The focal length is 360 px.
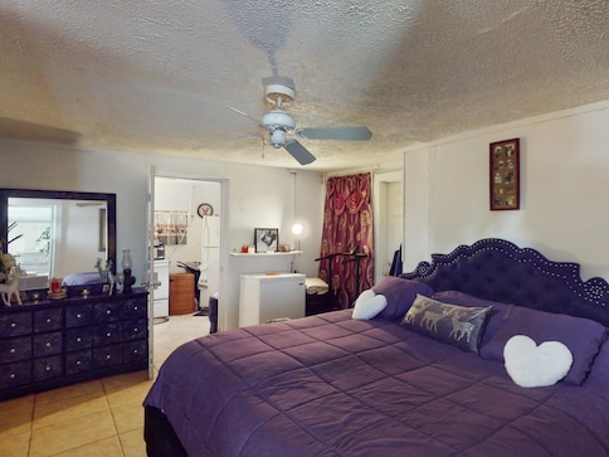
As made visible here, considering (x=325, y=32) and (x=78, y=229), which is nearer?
(x=325, y=32)

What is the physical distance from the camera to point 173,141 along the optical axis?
3.44 meters

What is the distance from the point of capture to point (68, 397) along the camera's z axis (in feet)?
10.2

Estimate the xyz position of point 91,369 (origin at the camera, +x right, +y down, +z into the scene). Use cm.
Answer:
(-201, 133, 339)

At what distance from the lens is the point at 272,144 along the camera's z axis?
6.82 ft

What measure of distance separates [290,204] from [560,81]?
11.9 ft

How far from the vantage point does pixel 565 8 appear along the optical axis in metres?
1.37

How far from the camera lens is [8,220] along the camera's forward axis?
3.33 metres

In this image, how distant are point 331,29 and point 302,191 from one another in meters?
3.92

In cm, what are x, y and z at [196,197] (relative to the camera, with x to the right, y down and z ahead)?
(-197, -57, 658)

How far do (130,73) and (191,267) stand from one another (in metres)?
4.78

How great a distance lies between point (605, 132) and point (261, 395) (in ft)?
8.81

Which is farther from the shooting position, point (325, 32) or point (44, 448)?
point (44, 448)

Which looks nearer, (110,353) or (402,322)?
(402,322)

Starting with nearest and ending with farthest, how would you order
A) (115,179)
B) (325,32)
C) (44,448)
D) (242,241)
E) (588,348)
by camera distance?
(325,32)
(588,348)
(44,448)
(115,179)
(242,241)

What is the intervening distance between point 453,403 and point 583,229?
169 centimetres

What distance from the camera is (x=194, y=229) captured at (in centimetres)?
660

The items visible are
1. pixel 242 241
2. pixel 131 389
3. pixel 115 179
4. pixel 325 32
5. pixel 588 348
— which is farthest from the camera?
pixel 242 241

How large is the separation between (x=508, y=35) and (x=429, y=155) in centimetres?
201

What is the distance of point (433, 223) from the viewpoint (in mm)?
3487

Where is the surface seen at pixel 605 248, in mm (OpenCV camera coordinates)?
(1956, 130, 2414)

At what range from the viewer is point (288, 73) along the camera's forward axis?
1.91 metres

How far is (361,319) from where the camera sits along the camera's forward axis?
2981 millimetres
